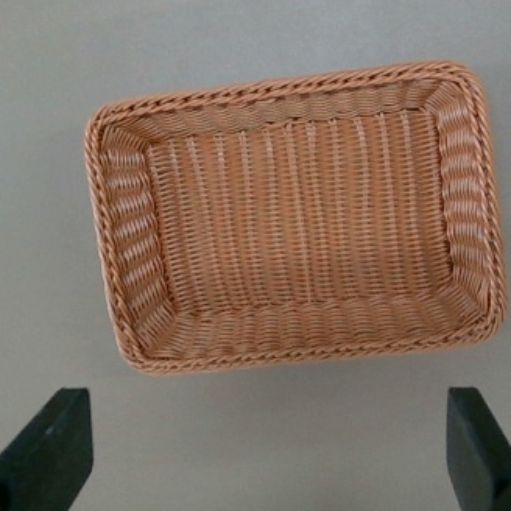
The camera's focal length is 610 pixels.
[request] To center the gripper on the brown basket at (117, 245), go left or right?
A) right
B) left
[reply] B
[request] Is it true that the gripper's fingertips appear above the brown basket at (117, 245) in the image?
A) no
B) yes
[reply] A
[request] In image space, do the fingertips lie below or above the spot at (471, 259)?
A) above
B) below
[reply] B
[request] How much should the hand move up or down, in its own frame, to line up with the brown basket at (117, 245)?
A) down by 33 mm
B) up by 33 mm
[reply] A
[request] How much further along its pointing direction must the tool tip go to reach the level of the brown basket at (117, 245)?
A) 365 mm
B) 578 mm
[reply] A
